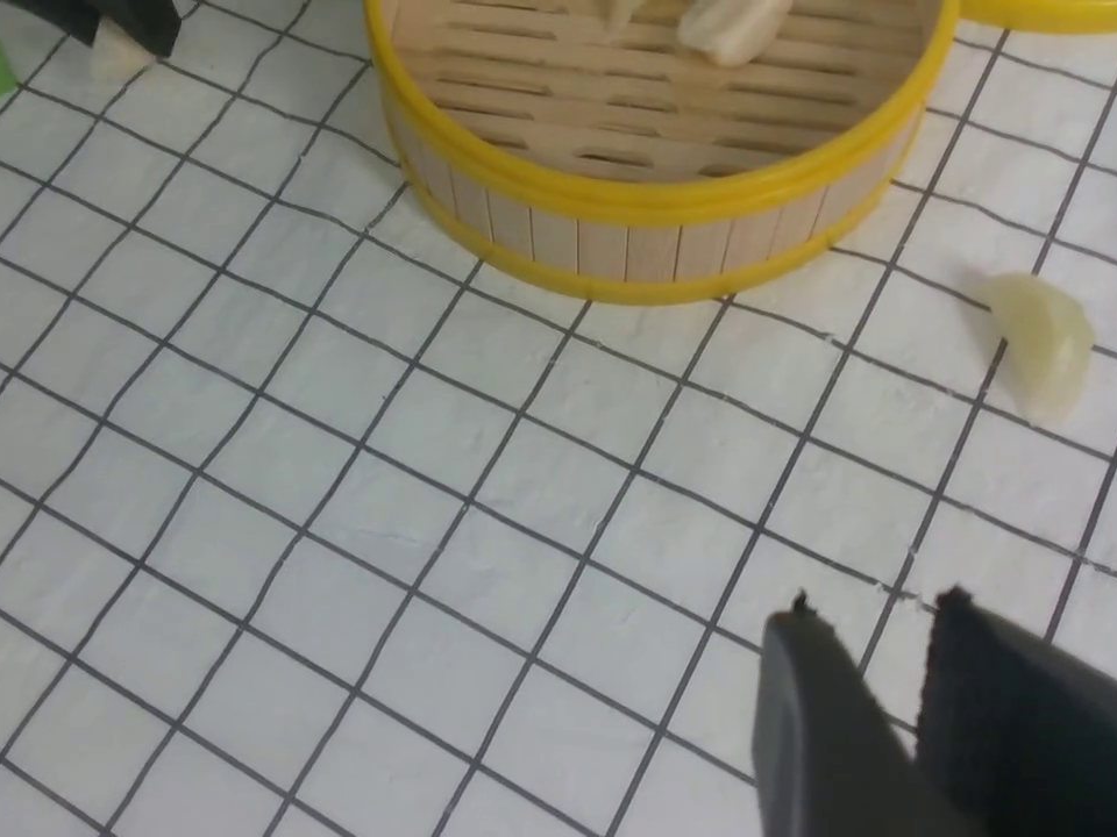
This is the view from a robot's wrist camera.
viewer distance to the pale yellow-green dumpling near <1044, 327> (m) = 0.376
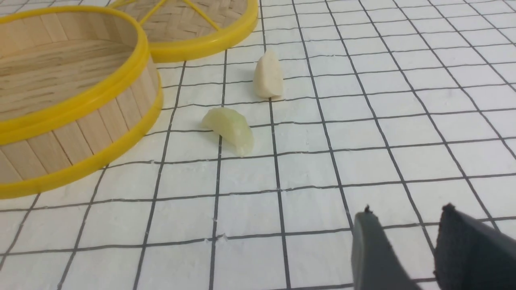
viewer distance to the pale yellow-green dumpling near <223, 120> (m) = 0.322
